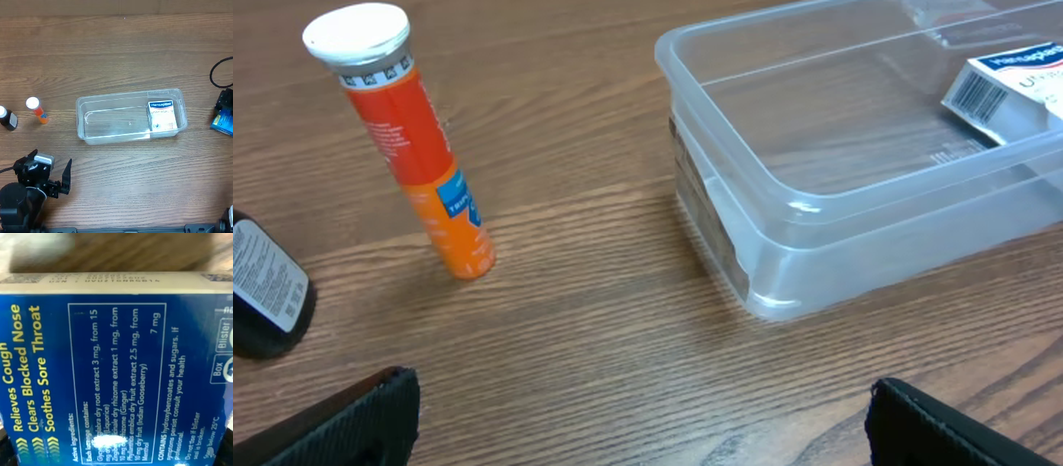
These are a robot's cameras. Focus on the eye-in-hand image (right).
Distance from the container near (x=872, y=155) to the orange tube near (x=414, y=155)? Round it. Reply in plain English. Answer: Looks like 28 cm.
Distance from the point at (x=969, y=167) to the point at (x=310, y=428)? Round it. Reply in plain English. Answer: Looks like 21 cm.
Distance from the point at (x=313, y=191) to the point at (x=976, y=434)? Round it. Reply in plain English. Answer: Looks like 36 cm.
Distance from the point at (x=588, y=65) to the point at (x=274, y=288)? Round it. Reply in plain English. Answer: Looks like 28 cm.
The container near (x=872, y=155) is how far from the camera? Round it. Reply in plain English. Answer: I'd estimate 32 cm.
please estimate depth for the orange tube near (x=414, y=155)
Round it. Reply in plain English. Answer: The depth is 19 cm.
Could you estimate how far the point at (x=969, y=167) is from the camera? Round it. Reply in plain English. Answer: Its depth is about 18 cm.
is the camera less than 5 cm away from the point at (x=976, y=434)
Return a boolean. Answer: false
